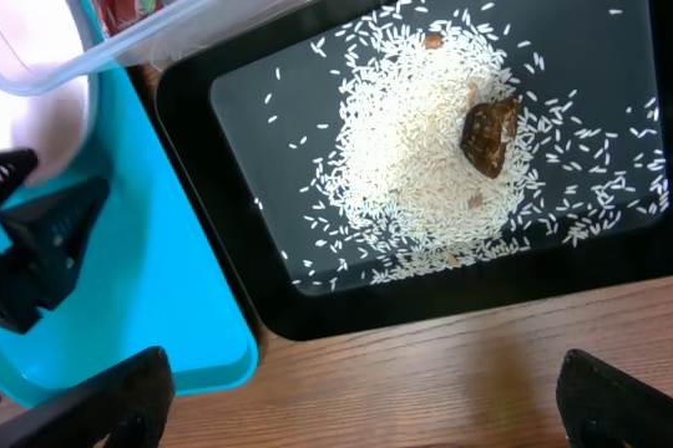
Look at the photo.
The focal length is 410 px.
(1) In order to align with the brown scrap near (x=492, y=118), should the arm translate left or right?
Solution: right
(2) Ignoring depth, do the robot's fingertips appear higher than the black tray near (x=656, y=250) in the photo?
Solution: no
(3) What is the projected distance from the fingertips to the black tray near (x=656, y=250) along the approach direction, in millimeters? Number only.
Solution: 135
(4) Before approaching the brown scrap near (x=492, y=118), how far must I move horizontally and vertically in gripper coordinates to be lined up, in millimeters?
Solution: right: 67, then up: 33
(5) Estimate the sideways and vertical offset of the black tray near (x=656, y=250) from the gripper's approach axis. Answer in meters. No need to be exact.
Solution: right: 0.17, then down: 0.04
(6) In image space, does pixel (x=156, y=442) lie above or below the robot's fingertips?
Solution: below
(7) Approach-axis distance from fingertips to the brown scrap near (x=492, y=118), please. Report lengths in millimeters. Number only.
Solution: 143
